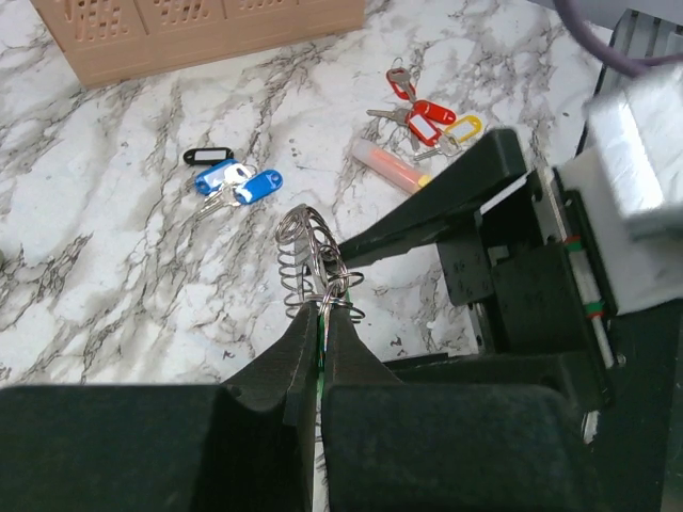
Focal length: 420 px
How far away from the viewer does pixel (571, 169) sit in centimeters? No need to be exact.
It's 16cm away.

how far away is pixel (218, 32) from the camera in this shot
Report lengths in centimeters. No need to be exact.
45cm or so.

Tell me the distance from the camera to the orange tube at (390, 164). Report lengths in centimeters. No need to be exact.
I'd say 41cm.

